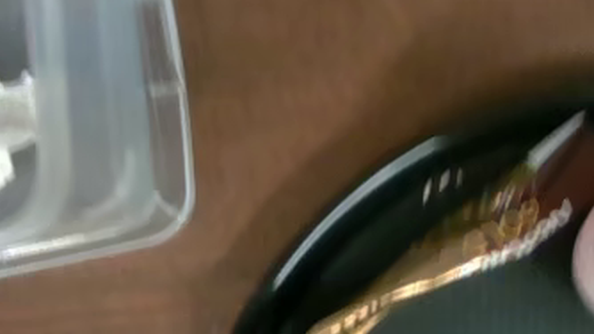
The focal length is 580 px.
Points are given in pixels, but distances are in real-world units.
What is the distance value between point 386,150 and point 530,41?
78mm

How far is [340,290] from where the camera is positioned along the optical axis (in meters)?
0.244

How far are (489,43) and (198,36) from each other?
13.3 cm

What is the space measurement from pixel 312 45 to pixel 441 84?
0.061 metres

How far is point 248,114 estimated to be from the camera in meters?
0.271

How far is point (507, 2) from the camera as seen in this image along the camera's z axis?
0.258m

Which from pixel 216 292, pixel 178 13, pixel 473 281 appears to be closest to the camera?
pixel 473 281

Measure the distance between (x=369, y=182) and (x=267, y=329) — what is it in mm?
75

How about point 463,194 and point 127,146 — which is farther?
point 127,146

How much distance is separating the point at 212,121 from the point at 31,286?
0.117 m

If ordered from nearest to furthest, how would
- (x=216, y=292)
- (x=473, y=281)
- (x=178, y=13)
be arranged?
(x=473, y=281) < (x=216, y=292) < (x=178, y=13)

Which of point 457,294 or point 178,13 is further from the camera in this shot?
point 178,13

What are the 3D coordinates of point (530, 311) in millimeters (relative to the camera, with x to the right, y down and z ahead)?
(97, 60, 230)

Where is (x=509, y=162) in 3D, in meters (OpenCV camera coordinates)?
(0.089, -0.002, 0.240)

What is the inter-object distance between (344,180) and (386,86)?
0.151 ft

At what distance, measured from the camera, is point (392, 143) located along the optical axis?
0.840 ft

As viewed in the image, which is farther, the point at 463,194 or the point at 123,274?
the point at 123,274

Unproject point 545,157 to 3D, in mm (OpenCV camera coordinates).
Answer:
(91, -4, 208)

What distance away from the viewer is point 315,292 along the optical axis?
0.246 m

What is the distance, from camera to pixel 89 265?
0.272 meters

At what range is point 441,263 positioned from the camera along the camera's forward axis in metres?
0.203

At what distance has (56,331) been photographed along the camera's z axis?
0.269m

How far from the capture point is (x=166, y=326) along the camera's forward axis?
0.260 meters
